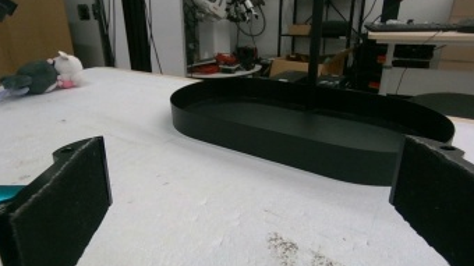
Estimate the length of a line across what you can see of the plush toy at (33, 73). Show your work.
Real span ≈ 5.0 cm
Edges: (31, 63), (37, 93)
Span in the image = √((37 - 31)² + (93 - 63)²) = 31 px
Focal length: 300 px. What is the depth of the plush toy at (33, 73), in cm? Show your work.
Depth = focal length × real span / span in the image = 300 × 5.0 / 31 = 48.4 cm
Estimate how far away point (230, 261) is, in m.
0.171
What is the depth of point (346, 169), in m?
0.236
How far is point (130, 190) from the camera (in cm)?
24.0
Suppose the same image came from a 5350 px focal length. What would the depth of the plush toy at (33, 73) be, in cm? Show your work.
Depth = focal length × real span / span in the image = 5350 × 5.0 / 31 = 862.9 cm
